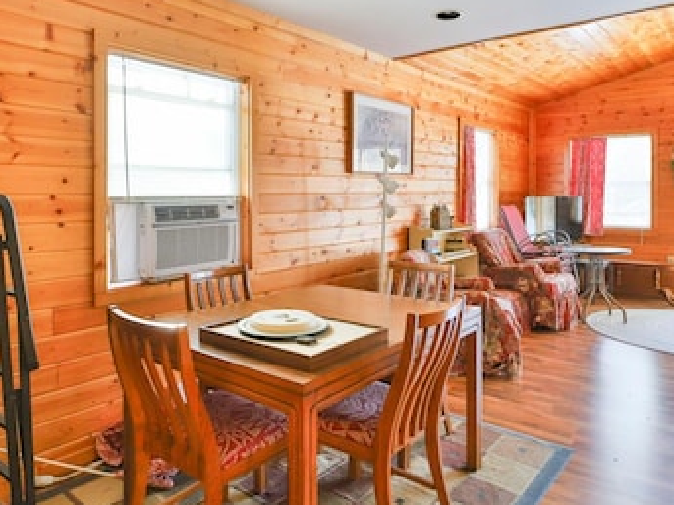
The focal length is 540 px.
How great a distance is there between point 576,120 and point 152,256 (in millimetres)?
6173

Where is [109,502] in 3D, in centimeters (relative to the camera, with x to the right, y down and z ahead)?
(-97, 105, 234)

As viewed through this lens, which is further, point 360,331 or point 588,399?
point 588,399

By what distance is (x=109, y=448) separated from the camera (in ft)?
8.48

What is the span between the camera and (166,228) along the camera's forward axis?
9.30ft

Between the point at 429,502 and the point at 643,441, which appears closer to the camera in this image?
the point at 429,502

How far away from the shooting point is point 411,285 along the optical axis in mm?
3209

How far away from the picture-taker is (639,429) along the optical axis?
3.11 m

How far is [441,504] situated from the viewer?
2247 mm

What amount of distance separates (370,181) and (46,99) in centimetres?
265

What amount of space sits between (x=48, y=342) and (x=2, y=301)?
1044 millimetres

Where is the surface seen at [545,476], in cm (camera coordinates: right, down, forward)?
(94, 101, 262)

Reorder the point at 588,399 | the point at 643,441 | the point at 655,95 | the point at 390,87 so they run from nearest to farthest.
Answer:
the point at 643,441
the point at 588,399
the point at 390,87
the point at 655,95

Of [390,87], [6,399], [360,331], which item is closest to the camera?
[6,399]

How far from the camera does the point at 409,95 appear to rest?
15.9 ft

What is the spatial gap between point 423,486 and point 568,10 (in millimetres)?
2860

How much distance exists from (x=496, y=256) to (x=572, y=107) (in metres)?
3.02

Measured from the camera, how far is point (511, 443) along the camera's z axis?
9.61ft

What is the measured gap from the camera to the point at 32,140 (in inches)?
89.8

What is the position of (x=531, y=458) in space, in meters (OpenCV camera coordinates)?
(0.94, 0.99, 2.77)

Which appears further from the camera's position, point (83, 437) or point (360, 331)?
point (83, 437)

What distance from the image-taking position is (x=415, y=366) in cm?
186

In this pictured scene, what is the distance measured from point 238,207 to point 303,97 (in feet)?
3.25
